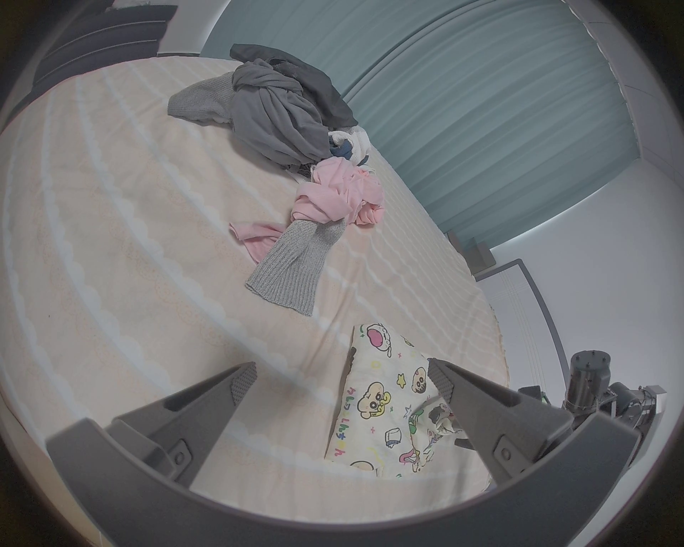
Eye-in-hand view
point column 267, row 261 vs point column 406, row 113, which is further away point column 406, row 113
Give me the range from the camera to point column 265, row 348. about 17 cm
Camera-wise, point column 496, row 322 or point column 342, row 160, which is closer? point column 342, row 160
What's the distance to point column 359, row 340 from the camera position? about 24 cm
